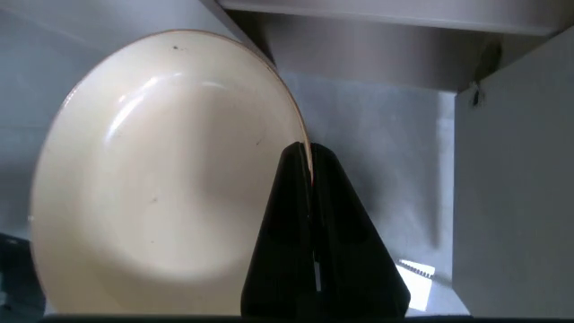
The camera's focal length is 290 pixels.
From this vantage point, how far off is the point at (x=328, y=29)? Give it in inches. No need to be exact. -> Roughly 22 inches
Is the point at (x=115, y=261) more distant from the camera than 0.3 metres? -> No
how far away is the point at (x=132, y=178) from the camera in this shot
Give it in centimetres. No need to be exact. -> Roughly 16 centimetres
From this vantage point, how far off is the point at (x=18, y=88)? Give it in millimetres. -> Roughly 562 millimetres
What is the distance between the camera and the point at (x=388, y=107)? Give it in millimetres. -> Roughly 700 millimetres
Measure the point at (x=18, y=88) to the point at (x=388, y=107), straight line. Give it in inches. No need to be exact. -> Roughly 30 inches
